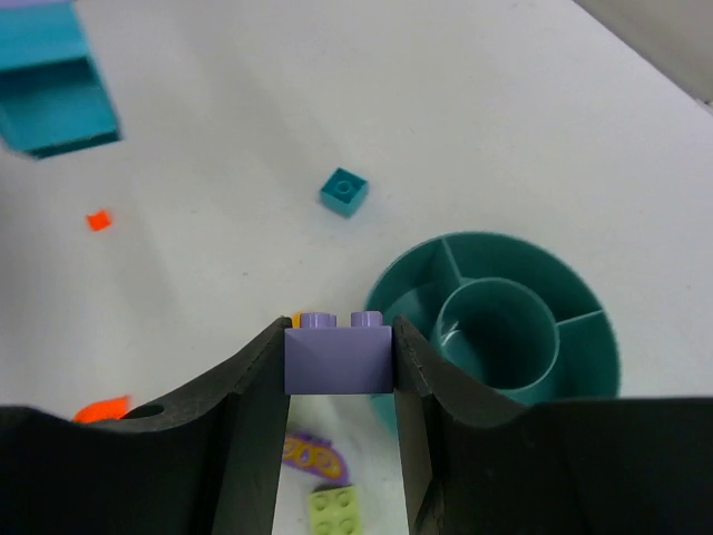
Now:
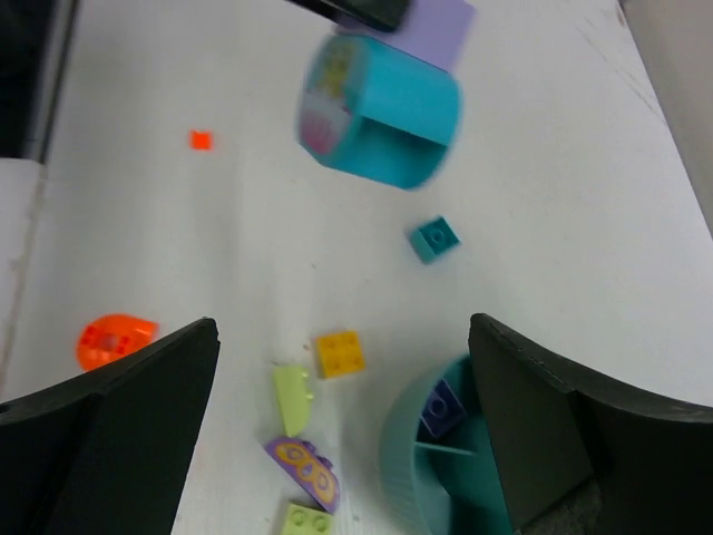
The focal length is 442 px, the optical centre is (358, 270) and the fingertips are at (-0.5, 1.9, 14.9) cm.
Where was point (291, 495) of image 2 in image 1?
[310, 486]
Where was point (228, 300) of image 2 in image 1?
[184, 344]
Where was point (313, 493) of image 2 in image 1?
[321, 474]
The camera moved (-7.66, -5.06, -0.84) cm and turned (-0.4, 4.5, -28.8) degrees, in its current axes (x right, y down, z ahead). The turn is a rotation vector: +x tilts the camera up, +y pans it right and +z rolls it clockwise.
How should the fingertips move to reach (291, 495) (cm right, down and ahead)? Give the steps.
Same point in image 1: (310, 486)
Lens distortion: small
Corrected for the turn = (310, 486) rotated by (0.4, -4.5, 28.8) degrees = (176, 427)
Shift in x = 176 - 291 = -115 px
Pixels from centre = 176 - 358 = -182 px
Depth = (focal length · move right - pixels from centre · move ahead) / shift = (442 · (-7.66) - (-182) · (-0.84)) / (-115) = (-3385.72 - 152.88) / (-115) = -3538.6 / (-115) = 30.8 cm
Right of the camera ≈ -4.8 cm
Down from the camera ≈ 15.8 cm
Offset = (right, down, depth) - fingertips = (-4.8, 15.8, 30.8) - (-0.5, 1.9, 14.9) = (-4.3, 13.9, 15.9) cm
Would the fingertips close on that exact spot? no
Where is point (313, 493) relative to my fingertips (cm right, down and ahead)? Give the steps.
Same point in image 1: (321, 474)
Lens distortion: small
Corrected for the turn = (321, 474) rotated by (0.4, -4.5, 28.8) degrees = (192, 422)
Shift in x = 192 - 313 = -121 px
Pixels from centre = 192 - 358 = -166 px
Depth = (focal length · move right - pixels from centre · move ahead) / shift = (442 · (-7.66) - (-166) · (-0.84)) / (-121) = (-3385.72 - 139.44) / (-121) = -3525.16 / (-121) = 29.1 cm
Right of the camera = (x - centre x) · depth / focal length = (313 - 358) · 29.1 / 442 = -3.0 cm
Down from the camera = (y - centre y) · depth / focal length = (493 - 270) · 29.1 / 442 = 14.7 cm
Offset = (right, down, depth) - fingertips = (-3.0, 14.7, 29.1) - (-0.5, 1.9, 14.9) = (-2.5, 12.8, 14.2) cm
Would the fingertips close on that exact spot? no
